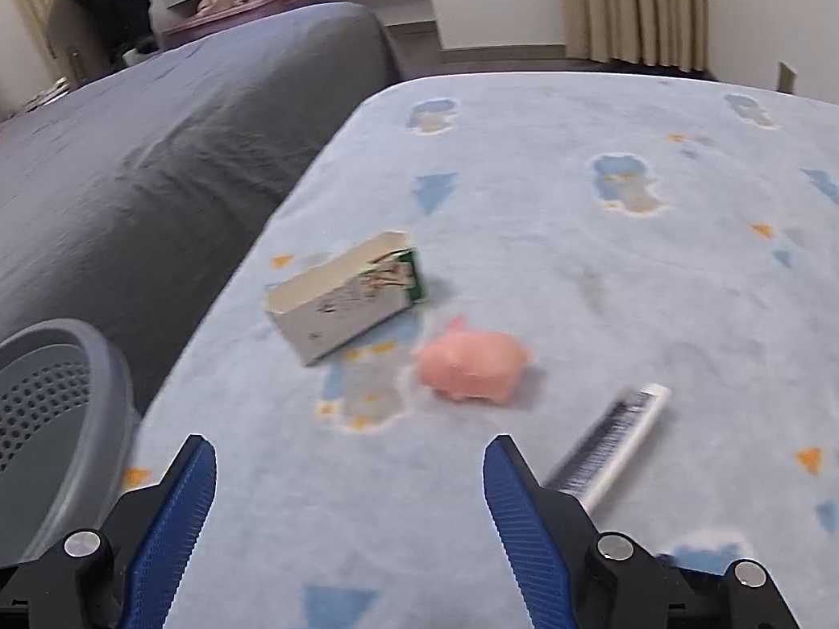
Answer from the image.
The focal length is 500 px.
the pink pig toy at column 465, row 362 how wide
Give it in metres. 0.043
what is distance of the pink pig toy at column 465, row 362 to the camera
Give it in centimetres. 21.1
